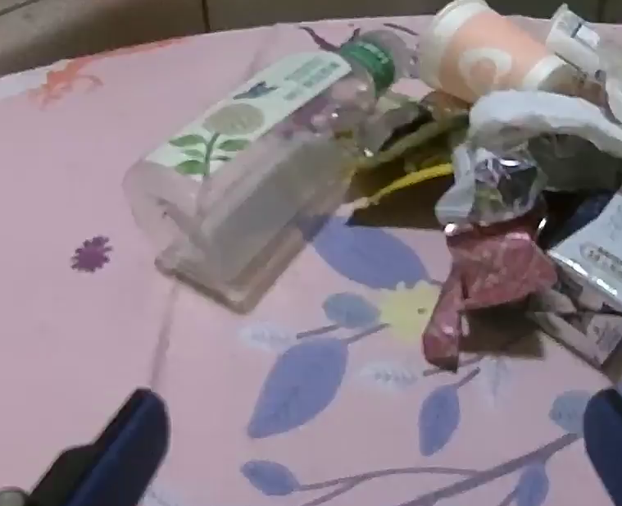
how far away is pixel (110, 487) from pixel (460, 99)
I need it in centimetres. 31 cm.
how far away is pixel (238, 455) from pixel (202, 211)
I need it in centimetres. 10 cm.
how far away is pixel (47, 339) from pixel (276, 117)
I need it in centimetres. 15 cm.
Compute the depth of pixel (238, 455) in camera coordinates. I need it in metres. 0.18 m.
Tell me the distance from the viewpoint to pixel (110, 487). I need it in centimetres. 8 cm.
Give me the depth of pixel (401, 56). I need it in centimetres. 38 cm.
